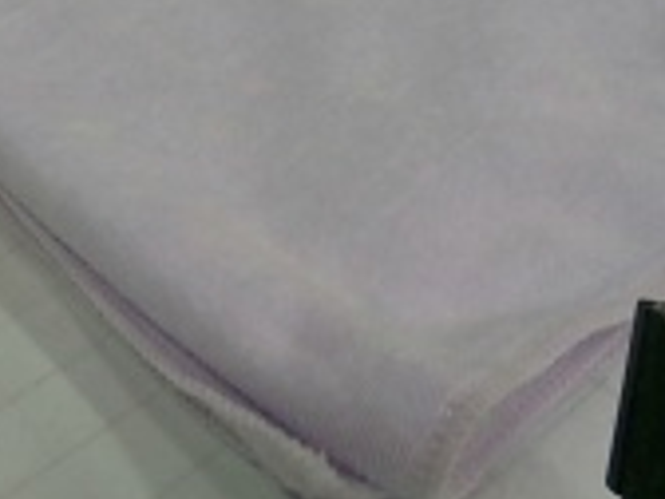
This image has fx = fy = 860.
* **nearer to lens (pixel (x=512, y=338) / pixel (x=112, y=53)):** pixel (x=512, y=338)
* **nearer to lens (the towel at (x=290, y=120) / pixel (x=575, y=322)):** pixel (x=575, y=322)
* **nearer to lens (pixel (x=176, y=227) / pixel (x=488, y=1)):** pixel (x=176, y=227)
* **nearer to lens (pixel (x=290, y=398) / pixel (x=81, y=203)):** pixel (x=290, y=398)
